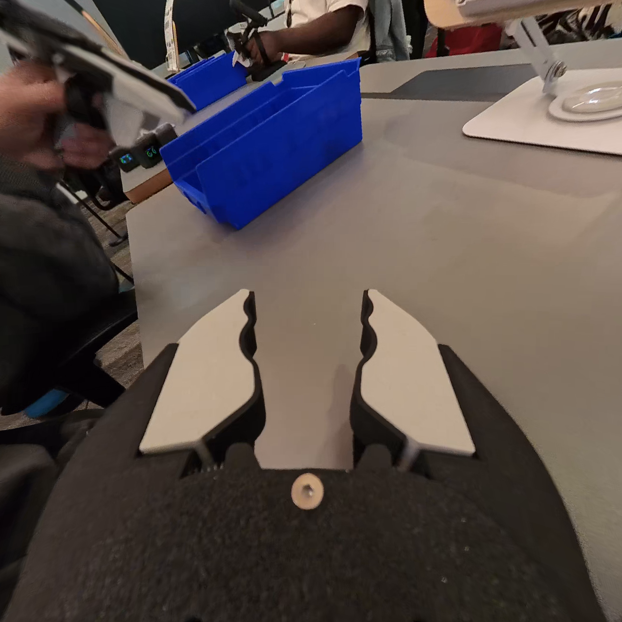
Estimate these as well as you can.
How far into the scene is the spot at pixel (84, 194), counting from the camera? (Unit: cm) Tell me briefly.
The spot at pixel (84, 194) sits about 210cm away.

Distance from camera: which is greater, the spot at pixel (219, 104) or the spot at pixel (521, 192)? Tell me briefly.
the spot at pixel (219, 104)

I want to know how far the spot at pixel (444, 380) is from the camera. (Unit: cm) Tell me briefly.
8cm from the camera.

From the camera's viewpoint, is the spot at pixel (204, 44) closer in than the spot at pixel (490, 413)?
no

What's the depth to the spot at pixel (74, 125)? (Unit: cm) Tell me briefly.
Roughly 26cm from the viewpoint.

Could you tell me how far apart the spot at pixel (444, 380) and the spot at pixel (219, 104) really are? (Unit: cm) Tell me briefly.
Straight line: 125cm.

